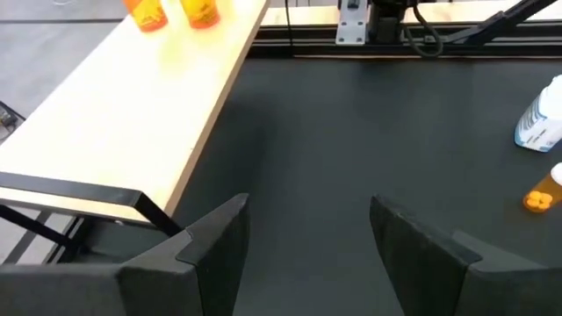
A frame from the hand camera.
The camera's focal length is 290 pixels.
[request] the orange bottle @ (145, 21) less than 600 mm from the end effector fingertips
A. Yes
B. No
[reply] A
